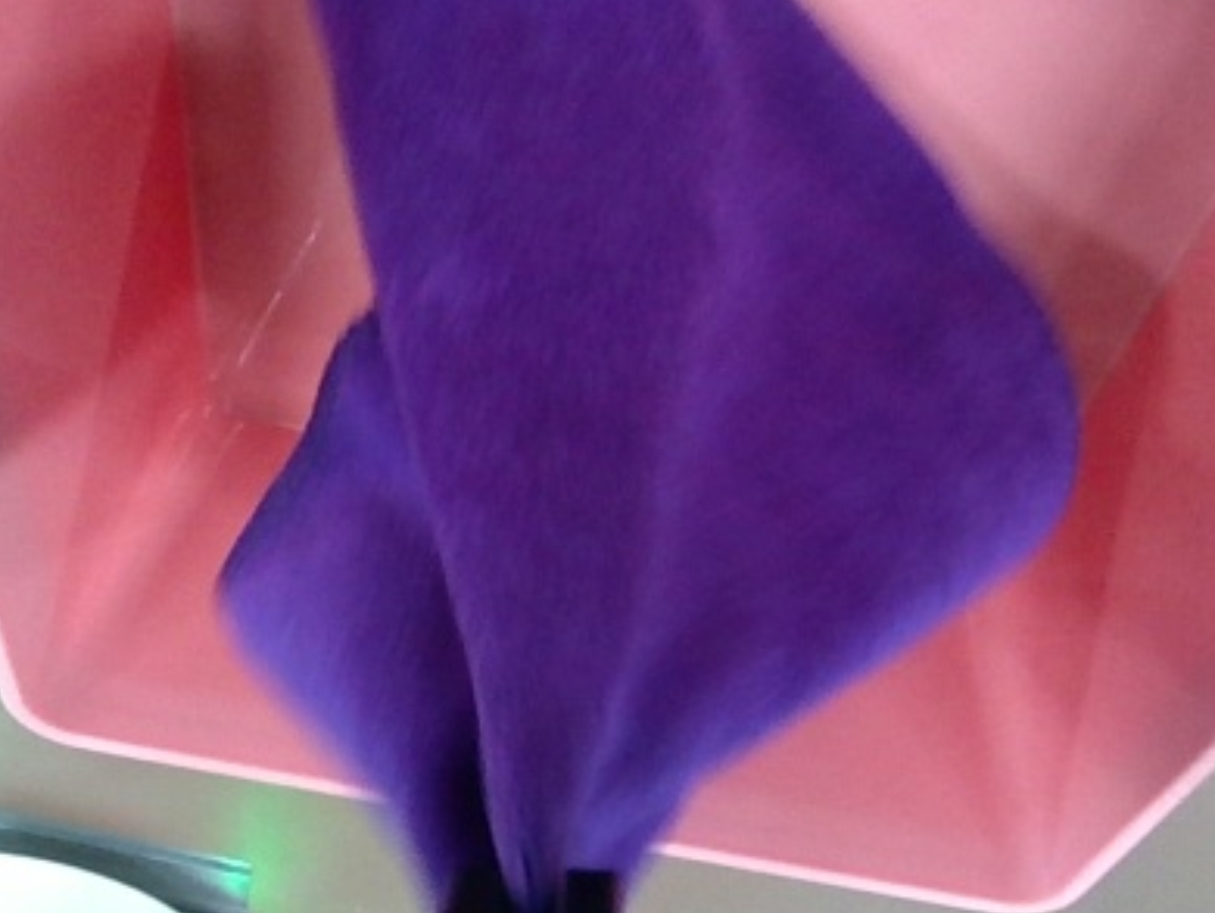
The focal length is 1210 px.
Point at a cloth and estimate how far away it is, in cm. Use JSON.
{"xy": [696, 406], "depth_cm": 16.8}
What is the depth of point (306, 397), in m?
0.316
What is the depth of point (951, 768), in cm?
29.9
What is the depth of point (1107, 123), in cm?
23.8
